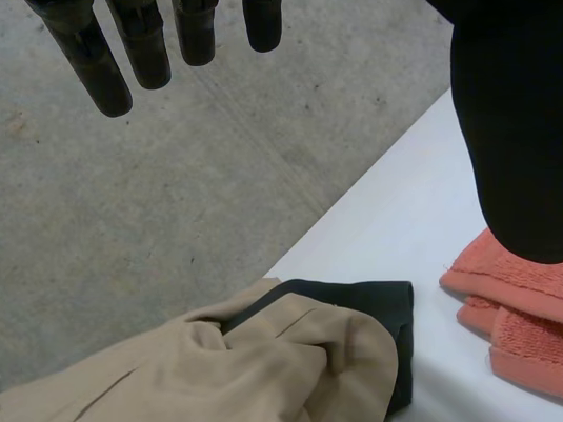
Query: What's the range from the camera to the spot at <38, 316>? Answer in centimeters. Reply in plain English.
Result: The depth of the spot at <38, 316> is 58.1 cm.
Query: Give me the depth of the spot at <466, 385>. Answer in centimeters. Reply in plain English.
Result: In this image, the depth of the spot at <466, 385> is roughly 25.3 cm.
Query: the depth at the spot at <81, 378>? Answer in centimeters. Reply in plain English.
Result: From where the picture was taken, the spot at <81, 378> is about 34.6 cm away.
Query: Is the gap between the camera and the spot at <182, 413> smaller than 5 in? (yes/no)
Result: No
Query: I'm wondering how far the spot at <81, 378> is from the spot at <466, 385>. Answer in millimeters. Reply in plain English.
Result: The 3D distance between the spot at <466, 385> and the spot at <81, 378> comes to 299 mm.
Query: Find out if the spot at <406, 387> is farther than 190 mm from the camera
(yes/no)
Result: Yes
